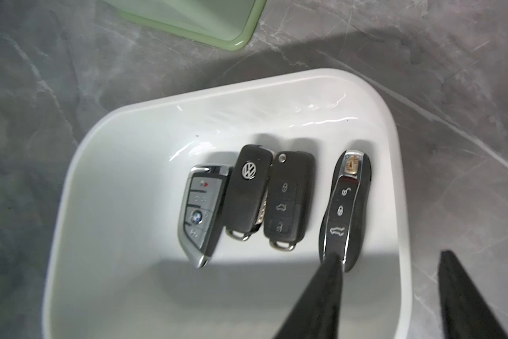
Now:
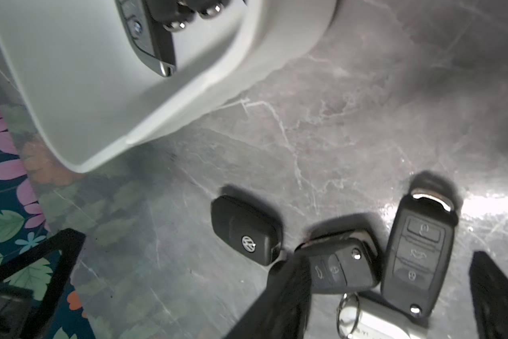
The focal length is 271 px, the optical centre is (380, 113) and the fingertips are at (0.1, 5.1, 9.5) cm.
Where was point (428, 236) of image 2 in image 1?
out of view
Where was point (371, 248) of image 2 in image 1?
out of view
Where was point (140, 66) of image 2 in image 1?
[173, 242]
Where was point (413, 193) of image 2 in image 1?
out of view
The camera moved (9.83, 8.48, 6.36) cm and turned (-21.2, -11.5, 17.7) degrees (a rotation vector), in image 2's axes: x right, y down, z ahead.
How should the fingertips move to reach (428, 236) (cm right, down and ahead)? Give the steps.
In image 1: out of view, so can't triangulate
Depth by eye ≈ 13.9 cm
Right of the camera ≈ 2.5 cm
Down from the camera ≈ 5.9 cm
Offset = (right, down, depth) − fingertips = (2.5, 5.9, 13.9) − (0.1, 5.1, 9.5) = (2.4, 0.8, 4.4) cm
Between the fingers? no
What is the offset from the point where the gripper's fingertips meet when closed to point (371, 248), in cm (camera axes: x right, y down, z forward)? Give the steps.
In image 1: out of view, so can't triangulate
Depth by eye ≈ 16.5 cm
Right of the camera ≈ -0.6 cm
Down from the camera ≈ 7.7 cm
Offset = (right, down, depth) − fingertips = (-0.6, 7.7, 16.5) − (0.1, 5.1, 9.5) = (-0.7, 2.6, 7.0) cm
Between the fingers? no
